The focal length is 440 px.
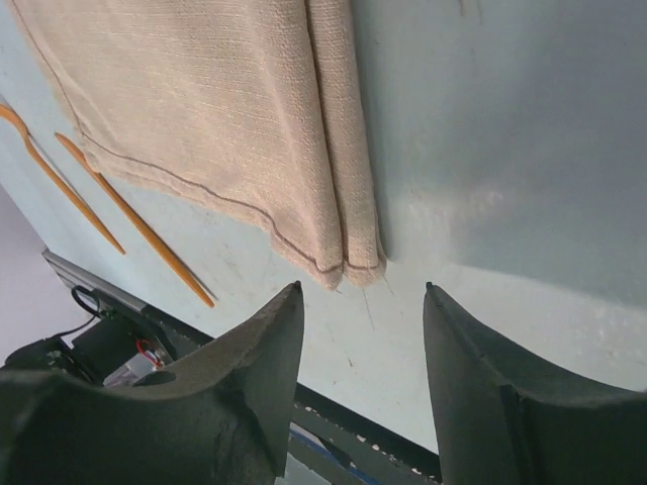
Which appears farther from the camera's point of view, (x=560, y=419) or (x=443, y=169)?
(x=443, y=169)

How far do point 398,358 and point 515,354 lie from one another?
0.445 ft

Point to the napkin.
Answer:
[208,121]

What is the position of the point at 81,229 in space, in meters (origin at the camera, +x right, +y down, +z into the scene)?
(-0.264, -0.014, 0.505)

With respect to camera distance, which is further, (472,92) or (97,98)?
(97,98)

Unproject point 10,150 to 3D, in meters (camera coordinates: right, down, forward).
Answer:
(-0.335, -0.100, 0.502)

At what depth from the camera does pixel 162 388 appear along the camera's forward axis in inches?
2.60

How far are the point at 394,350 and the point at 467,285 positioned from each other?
2.84 inches

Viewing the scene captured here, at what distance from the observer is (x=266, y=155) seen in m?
0.187

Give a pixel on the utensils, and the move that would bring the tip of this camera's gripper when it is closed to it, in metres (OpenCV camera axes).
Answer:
(132, 217), offset (-0.159, -0.036, 0.203)

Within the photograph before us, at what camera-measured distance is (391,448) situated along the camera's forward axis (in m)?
0.284

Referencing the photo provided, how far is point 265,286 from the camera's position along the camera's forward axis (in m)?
0.271

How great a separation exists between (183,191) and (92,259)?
0.356 metres

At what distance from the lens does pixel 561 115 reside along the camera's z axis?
3.93 inches

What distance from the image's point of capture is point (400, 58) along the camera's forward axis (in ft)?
0.392

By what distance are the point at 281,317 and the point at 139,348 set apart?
526 millimetres

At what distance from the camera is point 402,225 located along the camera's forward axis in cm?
15.8

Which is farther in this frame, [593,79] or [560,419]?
[593,79]

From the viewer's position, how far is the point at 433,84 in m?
0.118
